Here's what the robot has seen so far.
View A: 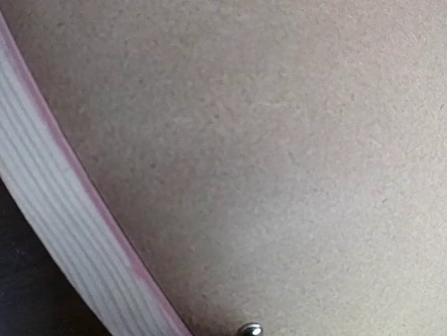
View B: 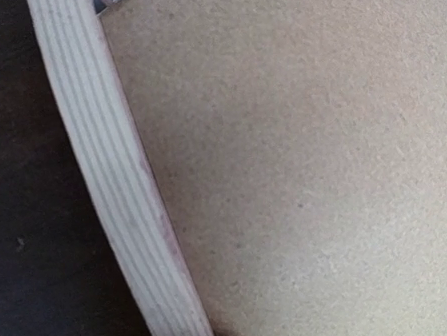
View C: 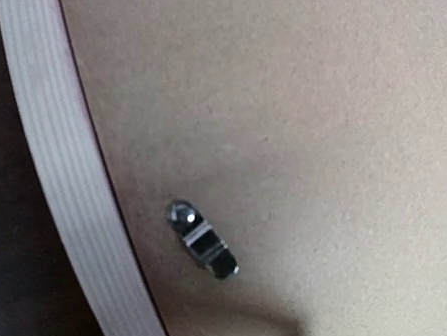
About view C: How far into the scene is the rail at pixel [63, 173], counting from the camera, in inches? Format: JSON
{"answer_in": 2.7}

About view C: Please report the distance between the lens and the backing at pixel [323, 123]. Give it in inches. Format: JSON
{"answer_in": 4.1}

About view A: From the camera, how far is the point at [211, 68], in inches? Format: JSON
{"answer_in": 3.1}

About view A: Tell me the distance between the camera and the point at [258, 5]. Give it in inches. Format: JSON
{"answer_in": 3.1}

